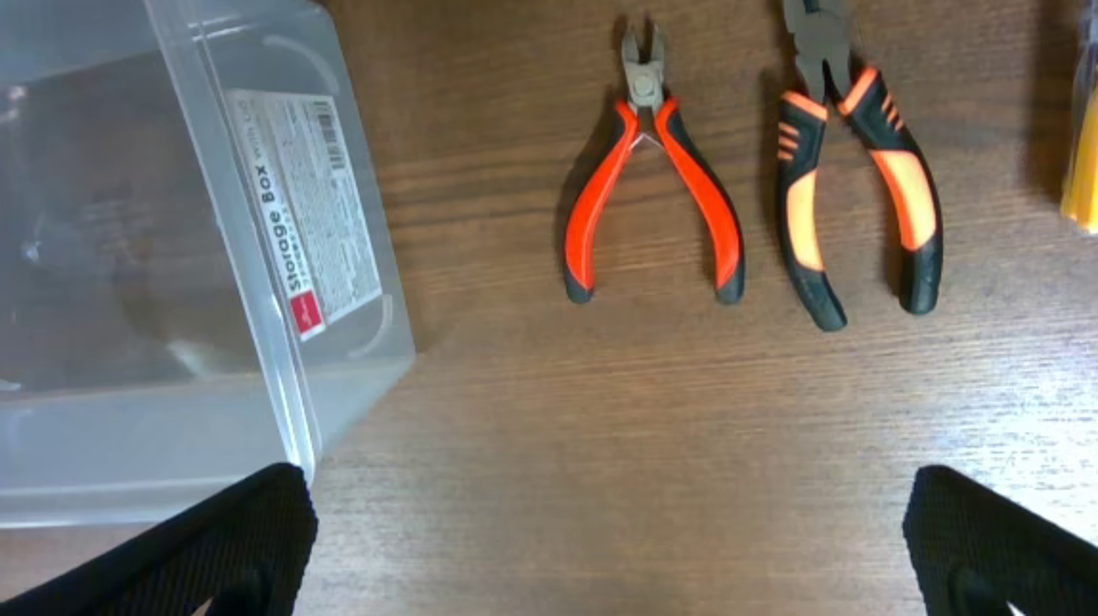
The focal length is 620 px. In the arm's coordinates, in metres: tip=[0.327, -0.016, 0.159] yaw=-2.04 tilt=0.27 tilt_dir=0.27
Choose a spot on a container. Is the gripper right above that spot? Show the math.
Container: pixel (205, 335)
Going straight down, the gripper lands at: (683, 263)
Error right in the picture ≈ -0.239 m
Error up in the picture ≈ -0.051 m
Picture right, in the arm's axes = (cos(yaw), sin(yaw)) = (cos(-2.04), sin(-2.04)) = (-0.452, -0.892)
Picture up, in the arm's axes = (-sin(yaw), cos(yaw)) = (0.892, -0.452)
Move = error right × picture right + error up × picture up = -0.239 × (-0.452, -0.892) + (-0.051) × (0.892, -0.452) = (0.063, 0.236) m
New position = tip + move = (0.327, -0.016) + (0.063, 0.236) = (0.390, 0.220) m
Length of the move = √(0.063² + 0.236²) = 0.244 m
Lined up (within 0.02 m)? 0.244 ≥ 0.02, so no
